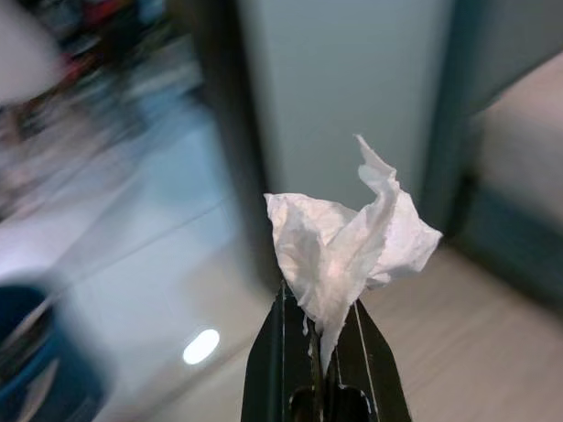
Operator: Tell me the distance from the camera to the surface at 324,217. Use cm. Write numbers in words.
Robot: nine centimetres
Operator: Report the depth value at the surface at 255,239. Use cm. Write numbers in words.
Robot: seventy-six centimetres
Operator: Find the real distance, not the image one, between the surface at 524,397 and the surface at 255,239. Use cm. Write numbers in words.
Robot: sixty-three centimetres
